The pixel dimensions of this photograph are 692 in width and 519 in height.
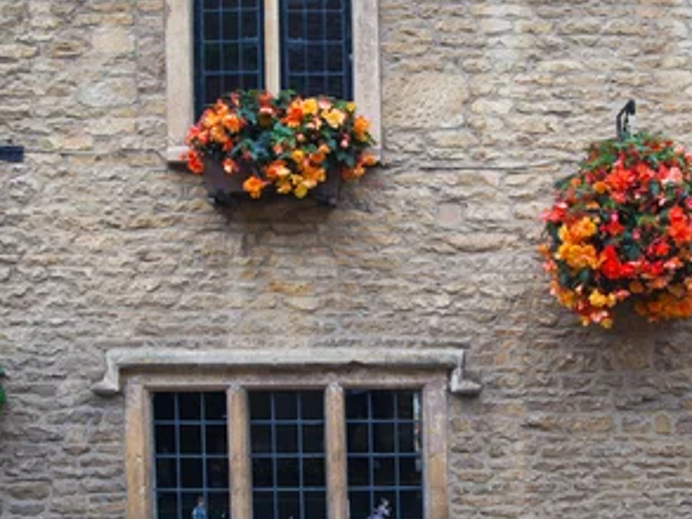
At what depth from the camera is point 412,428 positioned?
683cm

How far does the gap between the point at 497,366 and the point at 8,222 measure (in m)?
3.53

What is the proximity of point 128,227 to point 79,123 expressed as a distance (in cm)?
81

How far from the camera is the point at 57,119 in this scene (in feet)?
22.3

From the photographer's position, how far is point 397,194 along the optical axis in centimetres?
670

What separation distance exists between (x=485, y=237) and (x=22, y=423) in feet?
11.3

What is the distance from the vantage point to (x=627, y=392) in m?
6.62

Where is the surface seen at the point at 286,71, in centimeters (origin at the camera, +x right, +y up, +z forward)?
(-41, 134, 685)

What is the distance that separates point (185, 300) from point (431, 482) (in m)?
2.12

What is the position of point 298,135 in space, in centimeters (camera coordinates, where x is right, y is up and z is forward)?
(-30, 80, 618)

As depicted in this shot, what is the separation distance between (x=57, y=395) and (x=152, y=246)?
1.21m

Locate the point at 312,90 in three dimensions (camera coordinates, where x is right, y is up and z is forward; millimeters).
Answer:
(-232, 1214, 6897)

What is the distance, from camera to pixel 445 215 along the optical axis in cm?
669

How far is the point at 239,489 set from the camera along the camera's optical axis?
6.76m

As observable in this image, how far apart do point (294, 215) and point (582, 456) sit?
2625 mm

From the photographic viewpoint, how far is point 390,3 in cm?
676

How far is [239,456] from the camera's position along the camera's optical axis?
22.2ft

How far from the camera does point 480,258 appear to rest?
6670 mm
